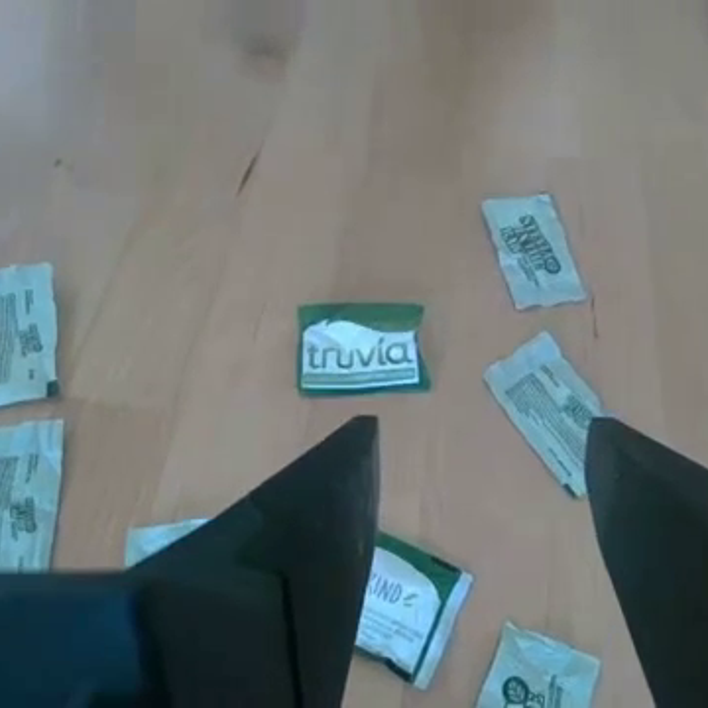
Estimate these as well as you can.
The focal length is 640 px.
- Give me the width of the dark green Truvia packet, please.
[a] 2.8 cm
[b] 4.9 cm
- [b]
